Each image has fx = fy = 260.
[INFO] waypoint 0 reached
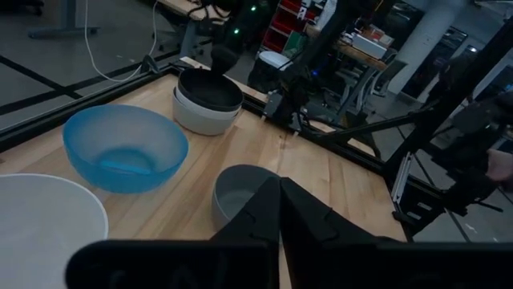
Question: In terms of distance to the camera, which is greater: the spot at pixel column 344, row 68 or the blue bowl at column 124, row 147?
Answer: the spot at pixel column 344, row 68

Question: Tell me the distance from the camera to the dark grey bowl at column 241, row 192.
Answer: 0.47 metres

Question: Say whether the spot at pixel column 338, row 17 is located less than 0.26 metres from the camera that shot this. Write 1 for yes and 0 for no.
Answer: 0

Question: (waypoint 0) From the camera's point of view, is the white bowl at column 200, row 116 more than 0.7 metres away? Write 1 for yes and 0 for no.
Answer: 0

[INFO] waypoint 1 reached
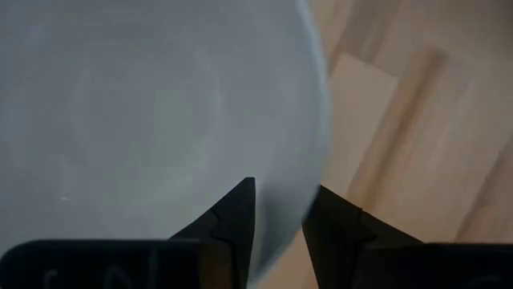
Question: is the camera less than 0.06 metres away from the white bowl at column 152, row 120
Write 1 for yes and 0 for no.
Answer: 0

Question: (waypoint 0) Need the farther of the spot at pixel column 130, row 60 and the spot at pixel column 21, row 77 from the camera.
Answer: the spot at pixel column 130, row 60

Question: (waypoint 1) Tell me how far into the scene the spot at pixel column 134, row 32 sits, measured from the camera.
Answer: 0.13 metres

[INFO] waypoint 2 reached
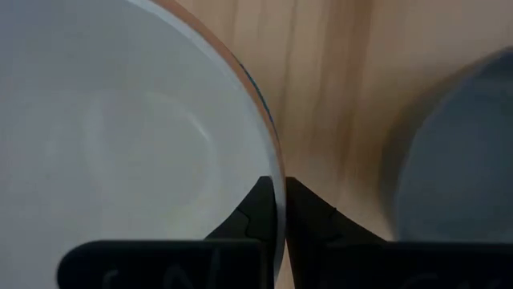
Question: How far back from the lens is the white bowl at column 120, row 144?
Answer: 0.13 metres

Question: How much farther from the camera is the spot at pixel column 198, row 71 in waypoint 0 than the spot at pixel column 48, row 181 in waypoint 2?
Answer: 0.50 metres

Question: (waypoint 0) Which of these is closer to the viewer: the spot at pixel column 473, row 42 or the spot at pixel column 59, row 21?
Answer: the spot at pixel column 59, row 21

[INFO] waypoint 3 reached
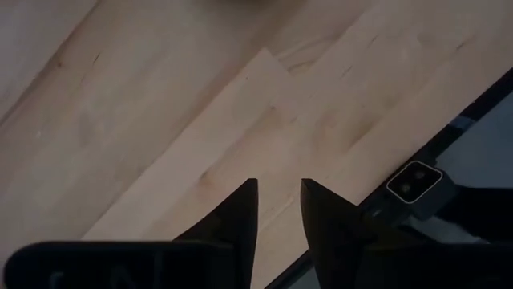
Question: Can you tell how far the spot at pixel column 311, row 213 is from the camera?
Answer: 0.09 metres

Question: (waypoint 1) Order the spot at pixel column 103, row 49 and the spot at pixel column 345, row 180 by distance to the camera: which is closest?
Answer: the spot at pixel column 103, row 49

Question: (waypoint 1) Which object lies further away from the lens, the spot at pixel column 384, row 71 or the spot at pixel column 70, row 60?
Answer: the spot at pixel column 384, row 71

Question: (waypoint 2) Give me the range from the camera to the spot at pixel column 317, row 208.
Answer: 0.08 metres

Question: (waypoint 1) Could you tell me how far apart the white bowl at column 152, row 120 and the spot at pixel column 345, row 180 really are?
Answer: 0.12 metres

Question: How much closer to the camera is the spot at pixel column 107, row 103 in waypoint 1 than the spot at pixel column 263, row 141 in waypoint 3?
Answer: 0.14 metres

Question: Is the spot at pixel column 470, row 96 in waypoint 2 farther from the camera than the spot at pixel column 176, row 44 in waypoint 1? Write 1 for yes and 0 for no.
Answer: 1

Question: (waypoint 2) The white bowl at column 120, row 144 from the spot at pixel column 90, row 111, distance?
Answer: 0.02 metres

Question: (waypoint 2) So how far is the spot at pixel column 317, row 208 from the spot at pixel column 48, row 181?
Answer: 0.13 metres

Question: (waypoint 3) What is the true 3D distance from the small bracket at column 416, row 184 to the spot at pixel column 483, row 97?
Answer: 0.13 metres

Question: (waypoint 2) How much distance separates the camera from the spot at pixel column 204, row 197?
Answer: 0.13 metres

